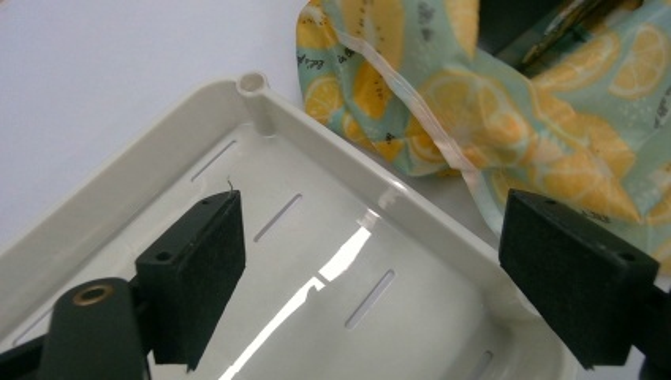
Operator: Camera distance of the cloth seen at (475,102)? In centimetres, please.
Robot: About 11.4cm
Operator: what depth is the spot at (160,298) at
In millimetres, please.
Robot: About 65mm
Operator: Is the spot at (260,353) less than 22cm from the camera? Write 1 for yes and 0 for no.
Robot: 1
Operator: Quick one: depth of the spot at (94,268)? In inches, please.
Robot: About 7.2in
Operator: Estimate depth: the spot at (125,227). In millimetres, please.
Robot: About 192mm
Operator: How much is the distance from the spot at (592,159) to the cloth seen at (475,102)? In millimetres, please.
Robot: About 44mm
